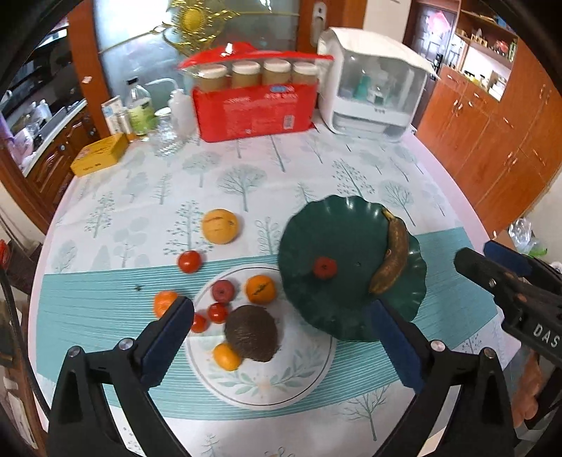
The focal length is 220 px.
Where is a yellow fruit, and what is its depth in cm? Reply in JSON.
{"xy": [220, 226], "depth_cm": 29.2}
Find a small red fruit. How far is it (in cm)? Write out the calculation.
Location: (325, 267)
Endpoints: (313, 265), (337, 271)
Span in pixels = sqrt((337 - 313)^2 + (271 - 265)^2) = 25 px
Real span: about 3.3 cm
Distance = focal length * real span / span in pixels = 220 * 3.3 / 25 = 29.0 cm
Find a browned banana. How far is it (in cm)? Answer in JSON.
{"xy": [393, 253], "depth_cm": 29.4}
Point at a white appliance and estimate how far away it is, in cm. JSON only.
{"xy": [372, 84], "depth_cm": 40.1}
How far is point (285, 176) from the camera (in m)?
0.418
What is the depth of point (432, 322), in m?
0.270
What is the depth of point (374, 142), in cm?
52.0
